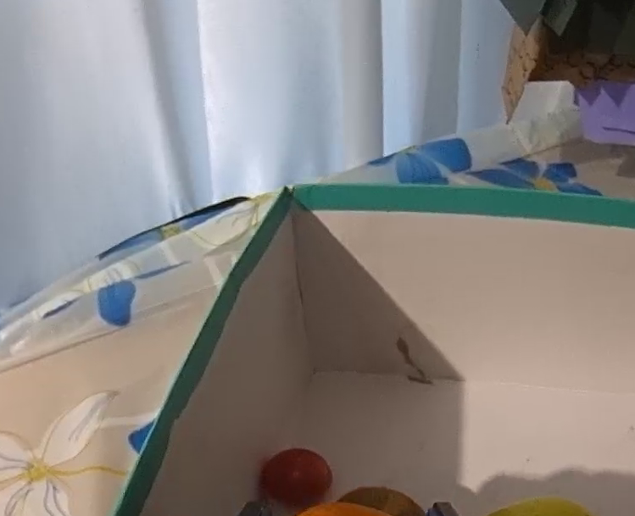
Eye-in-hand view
Estimate depth: the spot at (621, 283). I need it in inches. Round it. About 10 inches.
From the spot at (350, 405), how far is the spot at (242, 421)? I need it in inches. Round it. About 3 inches.
Which lies at the greater depth: the spot at (136, 119) or the spot at (350, 405)? The spot at (136, 119).
What's the camera's distance to the spot at (357, 413)? I need it in inches. Round it. About 12 inches.
